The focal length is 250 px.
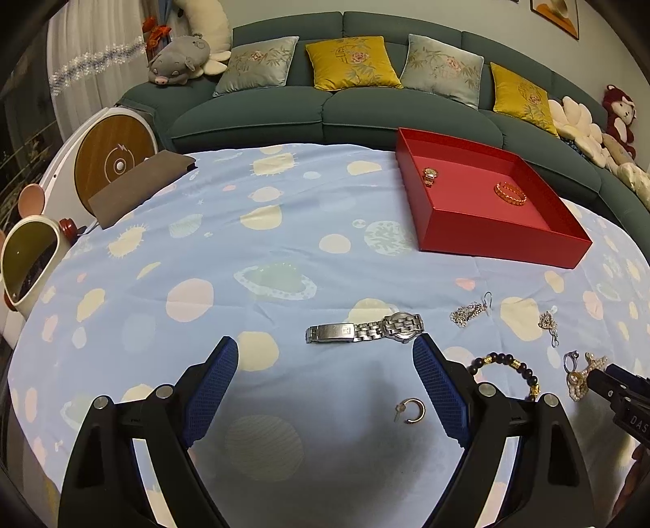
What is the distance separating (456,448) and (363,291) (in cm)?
14.0

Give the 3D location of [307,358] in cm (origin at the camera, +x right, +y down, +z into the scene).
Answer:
(-1.3, 5.8, 16.5)

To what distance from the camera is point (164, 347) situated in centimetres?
16.4

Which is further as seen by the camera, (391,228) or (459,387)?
(391,228)

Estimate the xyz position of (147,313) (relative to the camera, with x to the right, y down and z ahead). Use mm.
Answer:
(-162, 37, 184)

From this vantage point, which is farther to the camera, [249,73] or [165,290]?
[249,73]

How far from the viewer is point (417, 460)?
0.376 ft

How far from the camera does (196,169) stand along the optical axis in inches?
14.41

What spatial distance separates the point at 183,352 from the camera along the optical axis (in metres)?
0.163

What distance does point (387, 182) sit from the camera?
0.313 m

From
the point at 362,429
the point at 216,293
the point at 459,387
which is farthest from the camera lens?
the point at 216,293

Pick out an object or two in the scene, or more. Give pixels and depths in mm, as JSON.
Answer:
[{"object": "table", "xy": [283, 252], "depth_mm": 231}]

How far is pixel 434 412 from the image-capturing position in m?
0.135

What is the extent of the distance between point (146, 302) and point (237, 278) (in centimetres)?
9.6

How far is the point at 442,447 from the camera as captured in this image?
0.118 m

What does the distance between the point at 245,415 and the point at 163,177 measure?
1.305ft

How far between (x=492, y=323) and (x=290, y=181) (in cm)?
28.8

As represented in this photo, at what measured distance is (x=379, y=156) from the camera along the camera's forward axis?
373 mm
